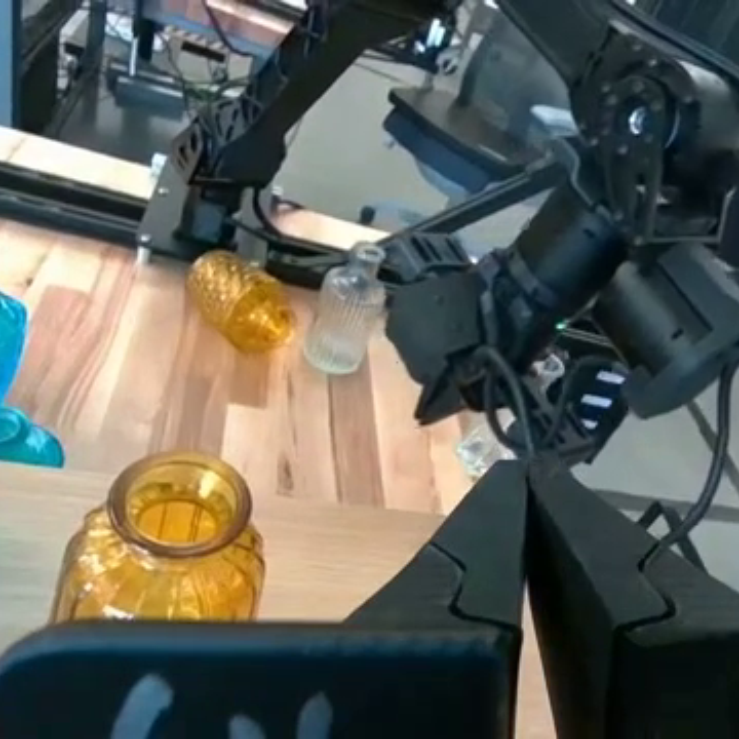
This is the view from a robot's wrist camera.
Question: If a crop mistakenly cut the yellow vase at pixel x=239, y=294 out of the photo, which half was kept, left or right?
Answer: Right.

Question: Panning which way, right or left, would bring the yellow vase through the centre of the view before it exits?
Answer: Left.

